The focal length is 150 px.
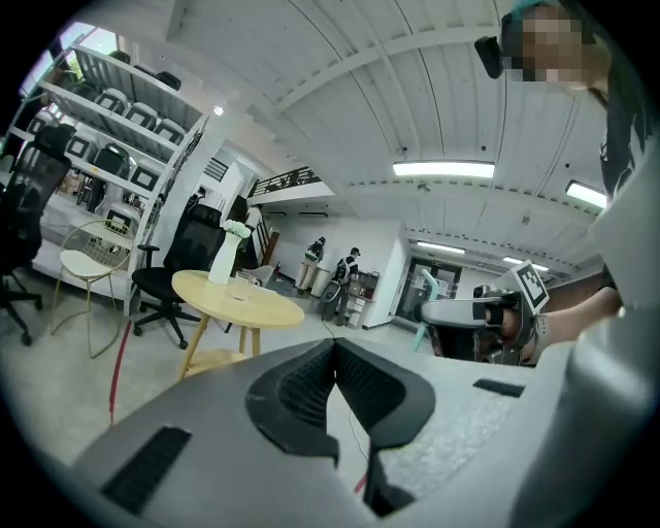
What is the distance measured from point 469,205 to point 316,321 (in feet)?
11.84

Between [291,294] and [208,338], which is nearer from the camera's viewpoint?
[208,338]

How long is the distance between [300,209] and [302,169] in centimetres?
137.0

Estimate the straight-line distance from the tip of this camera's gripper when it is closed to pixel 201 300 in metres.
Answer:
0.49

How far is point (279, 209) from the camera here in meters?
5.63

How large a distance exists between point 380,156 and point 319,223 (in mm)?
3143

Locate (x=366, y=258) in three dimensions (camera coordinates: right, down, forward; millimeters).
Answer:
(865, -115, 3832)

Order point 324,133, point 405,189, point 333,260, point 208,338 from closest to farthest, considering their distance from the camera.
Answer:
point 208,338 → point 324,133 → point 405,189 → point 333,260

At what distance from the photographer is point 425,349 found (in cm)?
286.7

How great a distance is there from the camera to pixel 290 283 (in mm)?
4441

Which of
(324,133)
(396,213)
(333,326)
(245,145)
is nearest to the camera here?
(324,133)

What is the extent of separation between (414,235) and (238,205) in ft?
20.76

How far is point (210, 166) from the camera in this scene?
4679 mm

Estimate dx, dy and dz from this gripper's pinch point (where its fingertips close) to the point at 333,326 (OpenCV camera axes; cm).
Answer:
(2.6, 122.3, 288.8)

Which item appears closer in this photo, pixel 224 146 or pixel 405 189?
pixel 405 189

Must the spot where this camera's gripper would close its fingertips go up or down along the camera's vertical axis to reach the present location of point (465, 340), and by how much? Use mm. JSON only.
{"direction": "down", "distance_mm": 40}

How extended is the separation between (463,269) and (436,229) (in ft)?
7.06

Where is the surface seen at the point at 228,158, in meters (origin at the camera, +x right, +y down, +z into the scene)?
(-4.312, -4.372, 5.072)

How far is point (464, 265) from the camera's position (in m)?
4.05

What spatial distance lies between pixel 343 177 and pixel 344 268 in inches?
75.52

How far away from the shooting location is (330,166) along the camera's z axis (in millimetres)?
2655

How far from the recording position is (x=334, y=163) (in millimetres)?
2595

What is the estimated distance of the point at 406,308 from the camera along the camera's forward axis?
494.4 cm

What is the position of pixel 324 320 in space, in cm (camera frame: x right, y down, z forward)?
(-16.2, 122.5, 320.7)

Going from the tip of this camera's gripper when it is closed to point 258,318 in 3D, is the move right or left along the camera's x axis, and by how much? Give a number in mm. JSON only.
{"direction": "left", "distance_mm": 245}

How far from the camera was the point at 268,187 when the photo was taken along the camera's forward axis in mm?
5664

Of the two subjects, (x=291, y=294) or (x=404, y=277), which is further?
(x=404, y=277)
